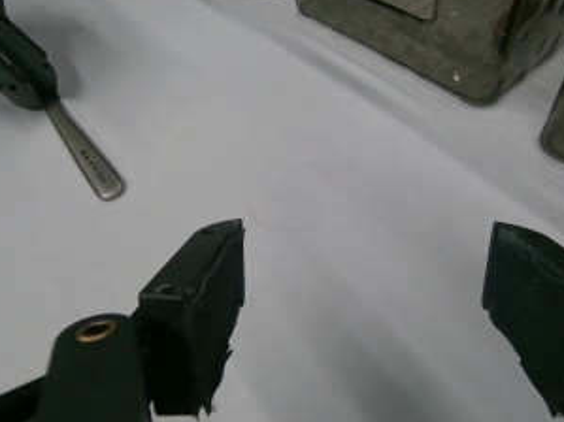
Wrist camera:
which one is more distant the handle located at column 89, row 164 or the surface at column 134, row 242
The handle located at column 89, row 164
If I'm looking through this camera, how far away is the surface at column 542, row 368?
71 mm
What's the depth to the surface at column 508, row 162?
170 mm
